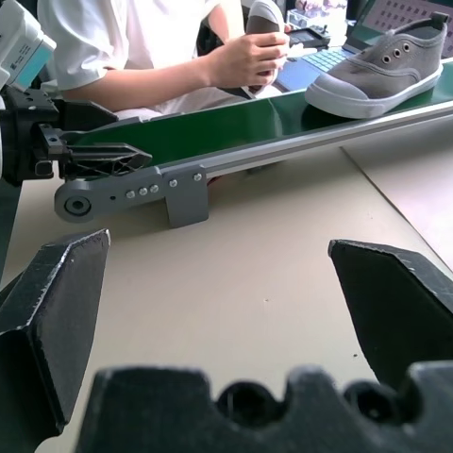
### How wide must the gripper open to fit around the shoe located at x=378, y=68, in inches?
2.3 in

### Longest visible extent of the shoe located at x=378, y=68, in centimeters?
13.0 cm

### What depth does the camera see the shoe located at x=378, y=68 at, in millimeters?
329 mm

